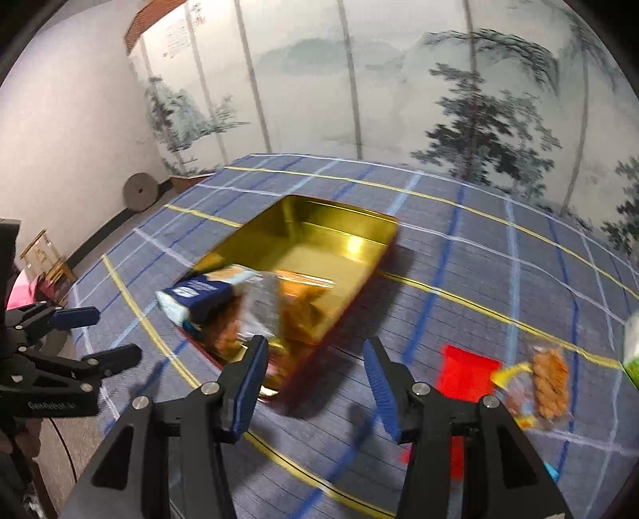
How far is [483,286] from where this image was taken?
0.239 m

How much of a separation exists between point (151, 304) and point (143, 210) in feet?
9.340

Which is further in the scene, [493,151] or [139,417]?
[493,151]

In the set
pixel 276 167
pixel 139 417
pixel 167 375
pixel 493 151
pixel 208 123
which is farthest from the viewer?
pixel 208 123

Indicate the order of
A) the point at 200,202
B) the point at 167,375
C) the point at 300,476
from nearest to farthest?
the point at 300,476, the point at 167,375, the point at 200,202

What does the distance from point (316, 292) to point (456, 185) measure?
0.396m

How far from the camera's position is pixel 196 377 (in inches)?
8.28

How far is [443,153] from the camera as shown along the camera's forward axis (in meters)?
0.764

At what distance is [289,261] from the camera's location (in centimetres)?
31.4

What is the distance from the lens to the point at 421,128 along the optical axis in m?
0.750

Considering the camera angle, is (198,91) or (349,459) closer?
(349,459)

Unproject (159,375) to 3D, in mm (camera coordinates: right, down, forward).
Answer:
(-169, 108, 211)

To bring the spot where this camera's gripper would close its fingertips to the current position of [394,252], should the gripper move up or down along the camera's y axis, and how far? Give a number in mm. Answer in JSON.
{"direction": "up", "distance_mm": 65}

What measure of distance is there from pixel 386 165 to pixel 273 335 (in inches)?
19.76

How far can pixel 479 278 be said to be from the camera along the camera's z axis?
0.247m

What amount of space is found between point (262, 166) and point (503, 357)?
2.162 ft

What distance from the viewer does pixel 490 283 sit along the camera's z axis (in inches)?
9.42

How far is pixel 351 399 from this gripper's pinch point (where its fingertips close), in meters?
0.087

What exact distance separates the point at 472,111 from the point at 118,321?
110.3cm

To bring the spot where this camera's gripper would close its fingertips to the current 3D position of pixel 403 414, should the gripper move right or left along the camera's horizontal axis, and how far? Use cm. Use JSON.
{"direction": "right", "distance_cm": 2.6}

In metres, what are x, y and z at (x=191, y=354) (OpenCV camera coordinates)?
(-0.132, 0.084, 0.229)

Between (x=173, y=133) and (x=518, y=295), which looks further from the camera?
(x=173, y=133)

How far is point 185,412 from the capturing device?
2.26 inches

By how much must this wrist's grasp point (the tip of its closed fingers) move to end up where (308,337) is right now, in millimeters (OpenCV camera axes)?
(-7, 20, 92)

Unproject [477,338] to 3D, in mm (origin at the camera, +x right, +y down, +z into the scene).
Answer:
(160, 61, 197)

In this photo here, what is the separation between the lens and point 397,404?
2.67 inches

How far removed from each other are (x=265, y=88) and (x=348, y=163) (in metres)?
0.817
